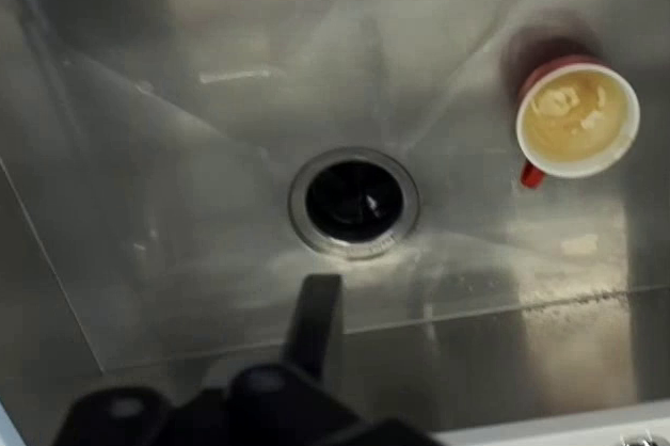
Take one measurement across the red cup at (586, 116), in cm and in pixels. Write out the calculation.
True span ≈ 9.5 cm
Endpoints: (515, 124), (640, 110)
Span in the image = √((640 - 515)² + (124 - 110)²) = 126 px
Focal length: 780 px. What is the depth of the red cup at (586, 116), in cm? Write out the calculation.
Distance = focal length · true span / span in the image = 780 · 9.5 / 126 = 58.8 cm
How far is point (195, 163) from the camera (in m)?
0.678
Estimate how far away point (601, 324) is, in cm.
74.0
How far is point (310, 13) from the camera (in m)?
0.612
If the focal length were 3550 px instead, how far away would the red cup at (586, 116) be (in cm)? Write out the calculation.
Distance = focal length · true span / span in the image = 3550 · 9.5 / 126 = 267.7 cm
